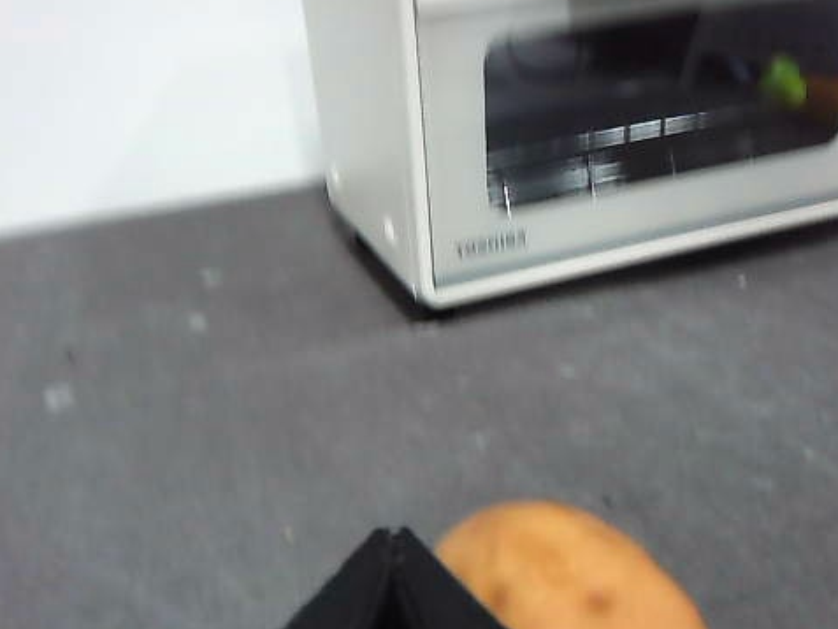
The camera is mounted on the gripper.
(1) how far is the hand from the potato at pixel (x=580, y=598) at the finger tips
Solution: The potato at pixel (x=580, y=598) is 10.0 cm away.
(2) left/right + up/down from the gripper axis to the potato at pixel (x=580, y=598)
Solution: Move the gripper 4.8 cm to the right and 5.1 cm down.
